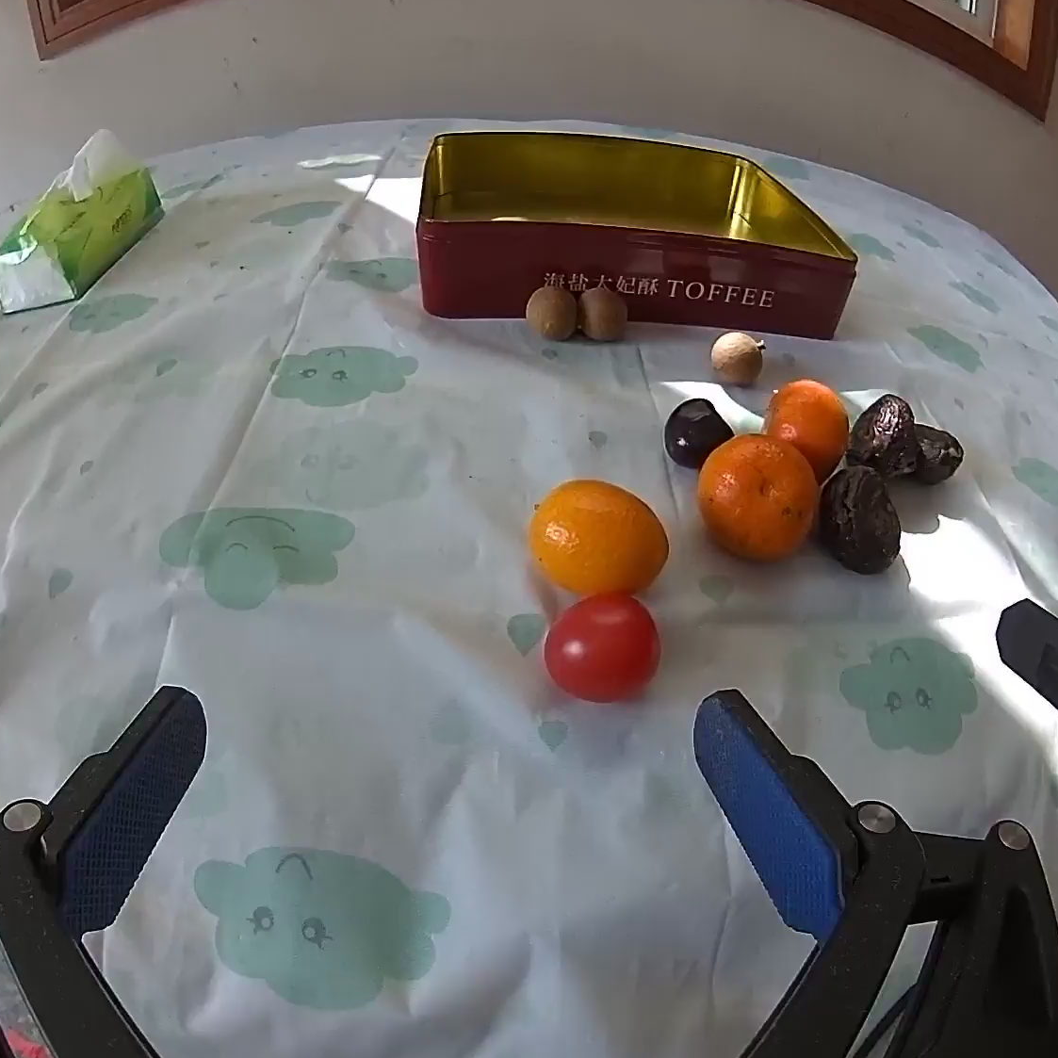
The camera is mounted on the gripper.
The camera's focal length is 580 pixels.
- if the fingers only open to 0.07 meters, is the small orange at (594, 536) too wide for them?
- No.
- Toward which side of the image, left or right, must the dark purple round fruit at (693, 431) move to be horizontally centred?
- Left.
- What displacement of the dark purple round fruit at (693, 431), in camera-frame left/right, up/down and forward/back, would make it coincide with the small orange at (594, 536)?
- Left 0.049 meters, down 0.037 meters and back 0.040 meters.
